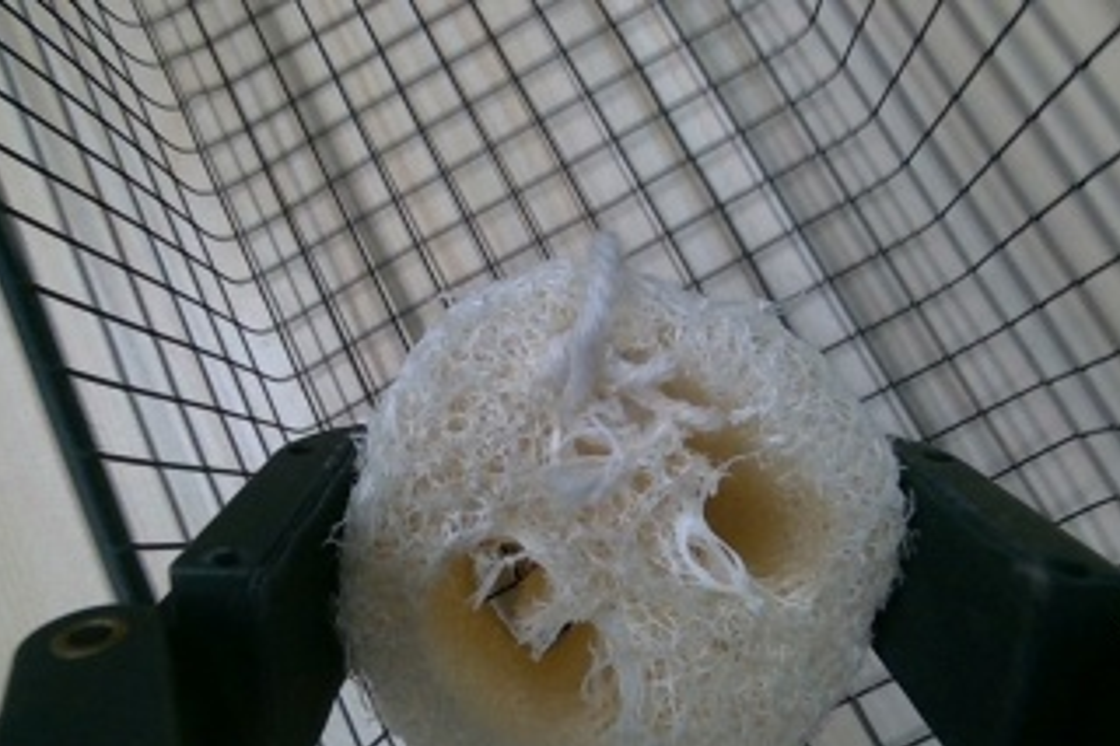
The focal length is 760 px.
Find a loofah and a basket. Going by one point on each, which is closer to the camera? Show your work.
Loofah: pixel (621, 534), depth ≈ 6.6 cm
Basket: pixel (1055, 152), depth ≈ 16.3 cm
Compare the depths: 6.6 < 16.3
Closer to the camera: loofah
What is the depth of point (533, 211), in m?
0.178
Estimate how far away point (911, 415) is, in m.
0.161
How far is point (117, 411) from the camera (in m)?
0.185
